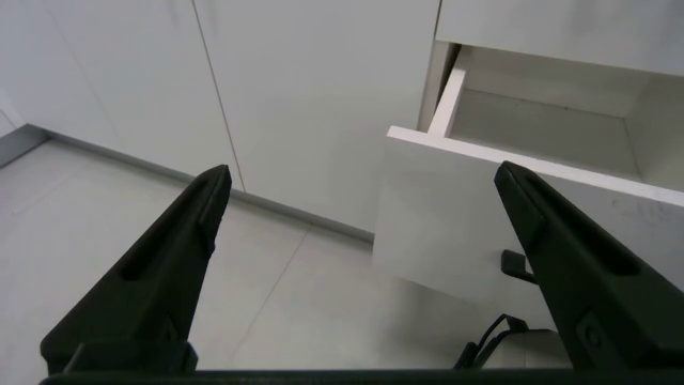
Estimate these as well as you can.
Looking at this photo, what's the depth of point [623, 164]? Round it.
Roughly 53 cm from the viewpoint.
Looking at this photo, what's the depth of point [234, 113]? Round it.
Roughly 67 cm from the viewpoint.
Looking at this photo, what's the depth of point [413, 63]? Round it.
Roughly 48 cm from the viewpoint.
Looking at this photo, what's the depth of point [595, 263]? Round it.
Roughly 8 cm from the viewpoint.
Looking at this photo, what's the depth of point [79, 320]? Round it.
Roughly 7 cm from the viewpoint.
